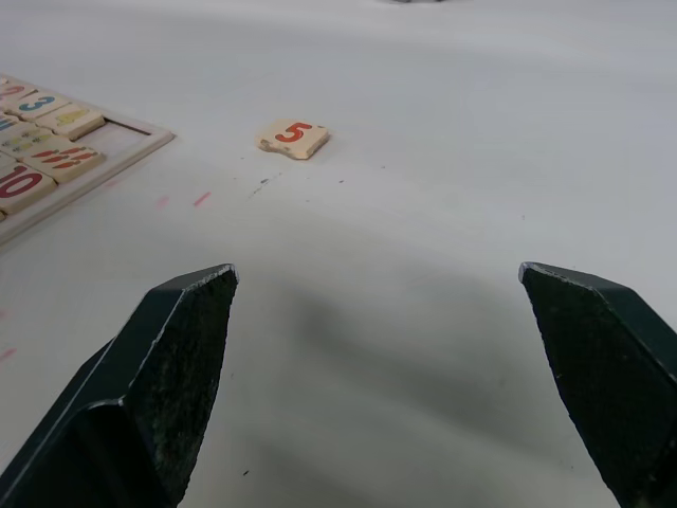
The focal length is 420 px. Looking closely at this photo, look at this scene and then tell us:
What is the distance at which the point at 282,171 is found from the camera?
8.25 inches

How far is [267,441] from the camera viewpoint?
114 mm

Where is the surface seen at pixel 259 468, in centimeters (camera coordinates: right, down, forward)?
(-2.1, 5.7, 10.8)

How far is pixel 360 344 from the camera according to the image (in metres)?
0.137

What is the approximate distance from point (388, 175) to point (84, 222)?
5.72 inches

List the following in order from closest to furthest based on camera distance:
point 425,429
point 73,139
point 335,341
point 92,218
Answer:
point 425,429
point 335,341
point 92,218
point 73,139

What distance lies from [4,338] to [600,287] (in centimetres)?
18.4

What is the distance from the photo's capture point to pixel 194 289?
78mm

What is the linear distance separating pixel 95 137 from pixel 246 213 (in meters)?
0.127

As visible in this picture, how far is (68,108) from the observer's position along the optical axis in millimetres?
263

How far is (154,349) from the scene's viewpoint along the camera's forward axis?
6.3 cm

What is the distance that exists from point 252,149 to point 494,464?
186 millimetres

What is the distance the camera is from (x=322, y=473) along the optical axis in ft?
0.357

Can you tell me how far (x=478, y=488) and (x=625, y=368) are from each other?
0.053 m

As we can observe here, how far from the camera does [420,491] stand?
104 mm

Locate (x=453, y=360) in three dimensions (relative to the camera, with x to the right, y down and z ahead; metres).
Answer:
(0.036, 0.034, 0.128)

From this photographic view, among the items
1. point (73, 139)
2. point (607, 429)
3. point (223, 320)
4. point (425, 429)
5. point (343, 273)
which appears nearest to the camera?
point (607, 429)

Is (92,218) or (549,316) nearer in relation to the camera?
(549,316)

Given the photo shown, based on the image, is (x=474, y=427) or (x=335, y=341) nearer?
(x=474, y=427)

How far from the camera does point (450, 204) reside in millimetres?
185

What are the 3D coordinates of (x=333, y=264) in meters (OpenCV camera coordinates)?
(-0.001, 0.005, 0.163)

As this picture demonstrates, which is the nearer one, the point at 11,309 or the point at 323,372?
the point at 323,372

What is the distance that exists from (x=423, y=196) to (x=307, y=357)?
97 millimetres
